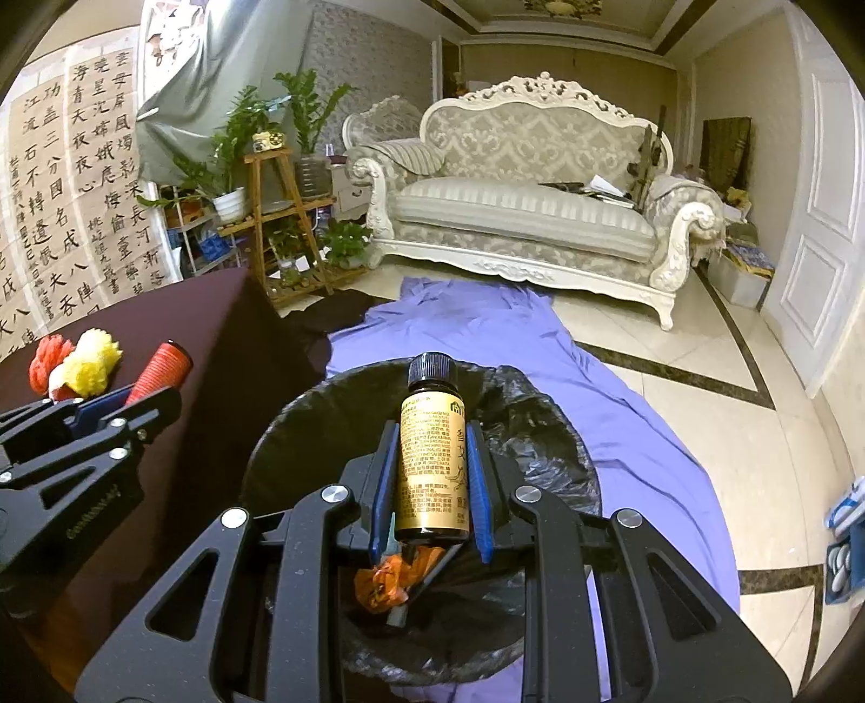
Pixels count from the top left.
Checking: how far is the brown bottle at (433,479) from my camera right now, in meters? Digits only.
0.096

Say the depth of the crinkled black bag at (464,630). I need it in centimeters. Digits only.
17.7

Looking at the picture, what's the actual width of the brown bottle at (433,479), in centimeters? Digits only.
2.1

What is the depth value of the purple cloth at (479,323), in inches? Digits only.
53.1

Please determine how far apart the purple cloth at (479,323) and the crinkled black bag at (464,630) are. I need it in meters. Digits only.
1.223

